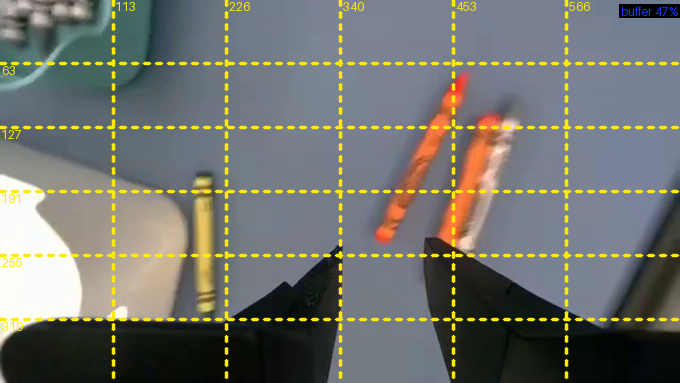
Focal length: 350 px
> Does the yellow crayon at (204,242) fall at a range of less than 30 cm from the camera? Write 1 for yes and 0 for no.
1
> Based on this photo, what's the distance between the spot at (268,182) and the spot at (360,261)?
6.7 cm
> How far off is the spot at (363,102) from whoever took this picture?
17.9 cm
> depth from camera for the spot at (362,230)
19.0 cm
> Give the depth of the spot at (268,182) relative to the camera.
18.9 cm
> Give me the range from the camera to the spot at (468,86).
17.4 cm
